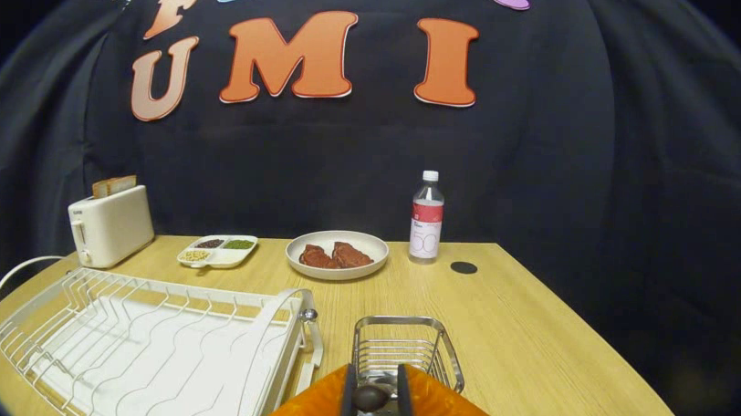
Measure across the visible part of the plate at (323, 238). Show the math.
True size: about 19.1 cm
Edges: (286, 255), (388, 255)
Apparent size = 388 - 286 = 102 px
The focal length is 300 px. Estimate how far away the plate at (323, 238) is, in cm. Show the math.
Distance = focal length * true size / apparent size = 300 * 19.1 / 102 = 56.2 cm
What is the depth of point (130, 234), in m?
0.500
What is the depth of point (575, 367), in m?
0.267
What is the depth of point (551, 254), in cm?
74.2
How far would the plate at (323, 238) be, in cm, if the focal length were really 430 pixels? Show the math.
Distance = focal length * true size / apparent size = 430 * 19.1 / 102 = 80.5 cm
